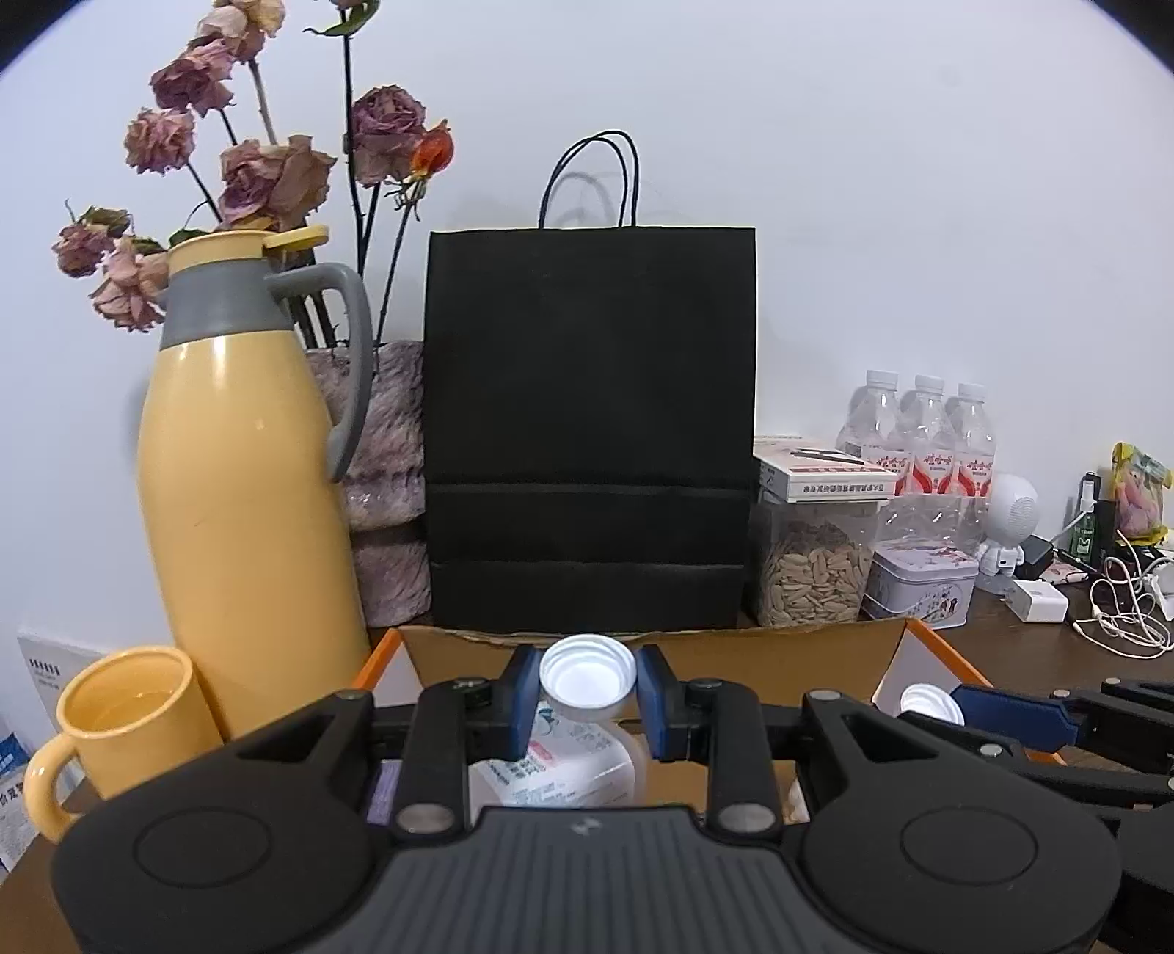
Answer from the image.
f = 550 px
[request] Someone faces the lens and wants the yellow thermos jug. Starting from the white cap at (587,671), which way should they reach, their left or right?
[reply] Right.
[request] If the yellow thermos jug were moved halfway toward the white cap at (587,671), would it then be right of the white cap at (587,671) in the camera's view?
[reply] No.
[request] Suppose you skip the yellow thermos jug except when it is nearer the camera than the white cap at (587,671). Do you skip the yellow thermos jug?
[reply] Yes.
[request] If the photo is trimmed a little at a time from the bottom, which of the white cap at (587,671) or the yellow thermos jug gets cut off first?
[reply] The white cap.
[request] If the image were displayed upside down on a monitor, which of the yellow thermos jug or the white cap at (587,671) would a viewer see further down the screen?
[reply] The yellow thermos jug.
